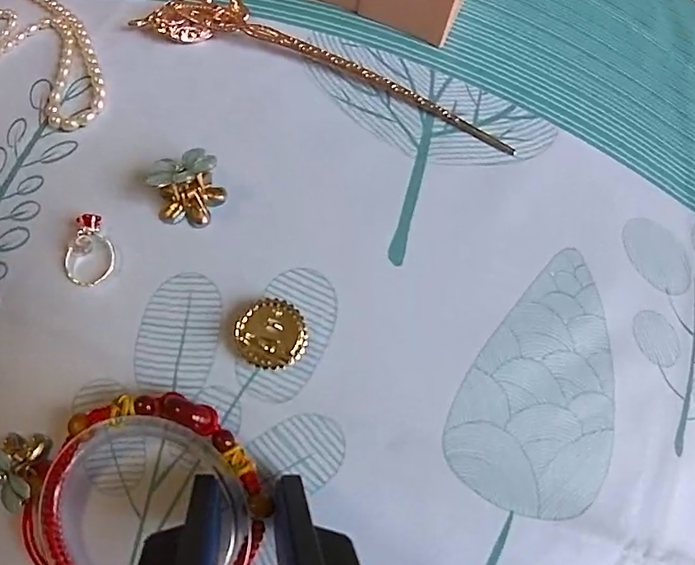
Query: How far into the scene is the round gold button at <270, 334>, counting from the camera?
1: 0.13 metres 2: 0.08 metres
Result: 1
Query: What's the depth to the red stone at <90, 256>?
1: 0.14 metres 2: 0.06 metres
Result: 1
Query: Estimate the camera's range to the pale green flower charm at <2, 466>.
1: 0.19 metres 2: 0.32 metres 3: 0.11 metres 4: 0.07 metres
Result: 3
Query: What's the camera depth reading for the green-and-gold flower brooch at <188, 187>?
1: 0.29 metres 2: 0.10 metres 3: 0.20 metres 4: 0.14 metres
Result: 4
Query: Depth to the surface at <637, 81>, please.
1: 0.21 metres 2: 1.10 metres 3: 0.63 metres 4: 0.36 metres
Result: 1
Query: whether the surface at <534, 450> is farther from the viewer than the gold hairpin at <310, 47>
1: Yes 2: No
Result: 2
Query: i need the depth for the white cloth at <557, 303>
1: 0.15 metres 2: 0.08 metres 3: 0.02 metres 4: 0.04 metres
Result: 1
